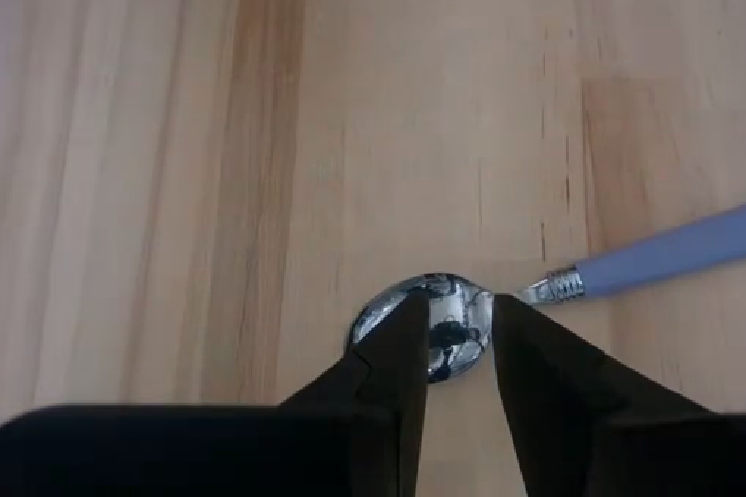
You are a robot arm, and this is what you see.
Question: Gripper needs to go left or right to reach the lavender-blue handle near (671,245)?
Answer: Aligning the TCP with the lavender-blue handle near (671,245) requires a shift to the right.

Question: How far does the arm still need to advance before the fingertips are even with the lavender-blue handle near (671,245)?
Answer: Along the gripper's pointing direction, the lavender-blue handle near (671,245) lies ahead of the fingertips by 5.9 centimeters.

